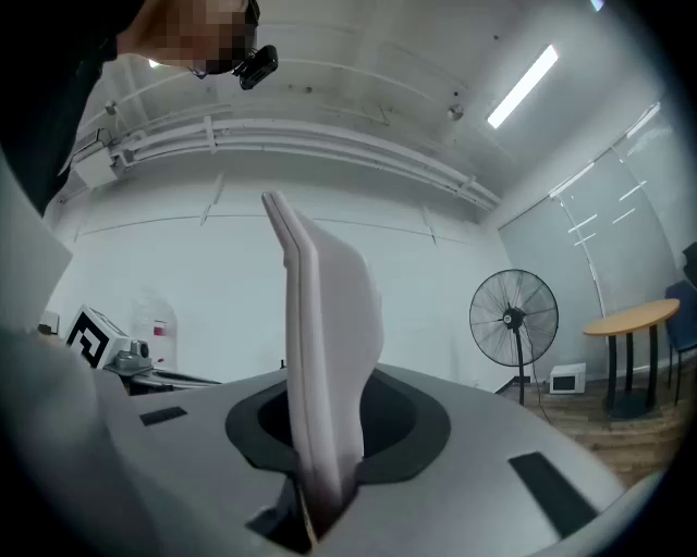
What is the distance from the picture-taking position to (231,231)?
4.057 ft

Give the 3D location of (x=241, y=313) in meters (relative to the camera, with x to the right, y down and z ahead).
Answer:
(-0.769, 0.262, 1.057)

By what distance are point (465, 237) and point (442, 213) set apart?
1.597ft

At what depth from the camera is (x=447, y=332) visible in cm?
144.0

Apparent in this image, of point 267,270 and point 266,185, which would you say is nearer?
point 267,270

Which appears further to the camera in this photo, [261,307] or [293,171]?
[293,171]

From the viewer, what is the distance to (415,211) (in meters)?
1.94

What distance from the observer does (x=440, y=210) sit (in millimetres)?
2119

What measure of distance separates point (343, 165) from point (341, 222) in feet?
3.26

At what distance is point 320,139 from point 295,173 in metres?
0.54

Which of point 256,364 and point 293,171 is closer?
point 256,364

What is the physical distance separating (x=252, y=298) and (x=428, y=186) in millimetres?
2823

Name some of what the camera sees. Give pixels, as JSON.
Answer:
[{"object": "calculator", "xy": [322, 338]}]

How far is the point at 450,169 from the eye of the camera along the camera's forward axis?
5.023 feet

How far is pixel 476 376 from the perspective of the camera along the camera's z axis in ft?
4.41

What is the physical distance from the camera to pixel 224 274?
3.645 ft

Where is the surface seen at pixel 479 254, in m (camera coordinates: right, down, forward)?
(1.959, -0.353, 2.044)

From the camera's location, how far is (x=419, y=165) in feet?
5.12
